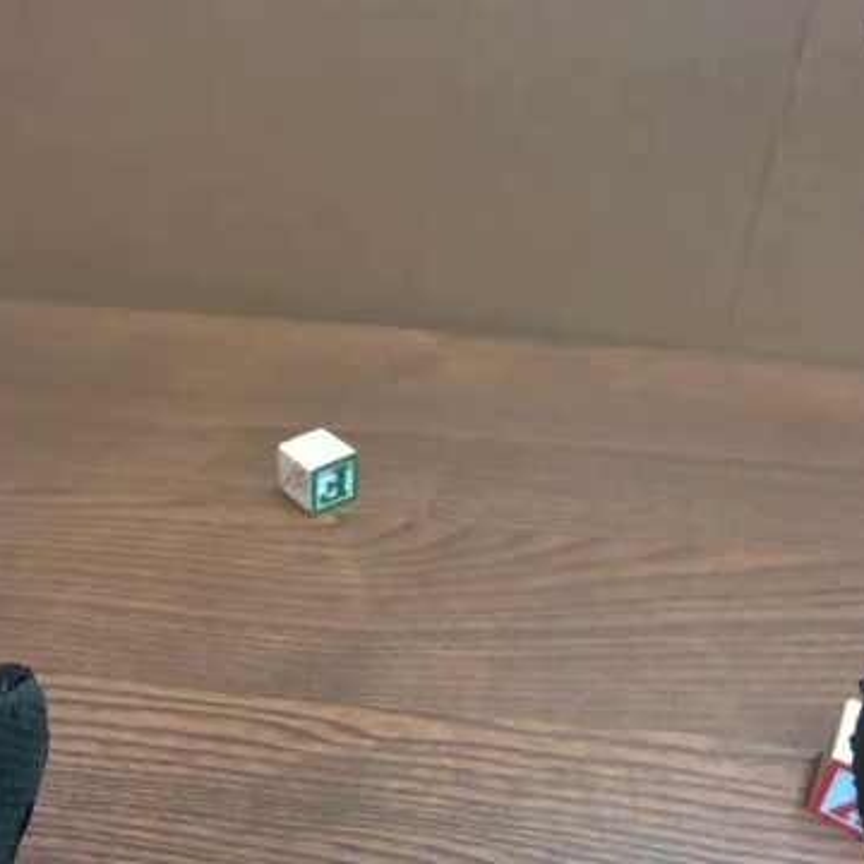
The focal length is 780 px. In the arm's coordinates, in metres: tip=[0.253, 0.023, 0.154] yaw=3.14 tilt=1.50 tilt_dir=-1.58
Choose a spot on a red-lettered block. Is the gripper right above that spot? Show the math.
Red-lettered block: pixel (834, 807)
Where the gripper would land: below the picture
Offset right in the picture ≈ 0.148 m
Offset up in the picture ≈ 0.101 m
Picture right, in the arm's axes = (cos(yaw), sin(yaw)) = (cos(3.14), sin(3.14)) = (-1.000, 0.002)
Picture up, in the arm's axes = (-sin(yaw), cos(yaw)) = (-0.002, -1.000)
Move = offset right · picture right + offset up · picture up = 0.148 · (-1.000, 0.002) + 0.101 · (-0.002, -1.000) = (-0.148, -0.101) m
Target = tip + move = (0.253, 0.023) + (-0.148, -0.101) = (0.105, -0.078) m
Length of the move = √((-0.148)² + (-0.101)²) = 0.179 m
Lined up (within 0.02 m)? 0.179 ≥ 0.02, so no
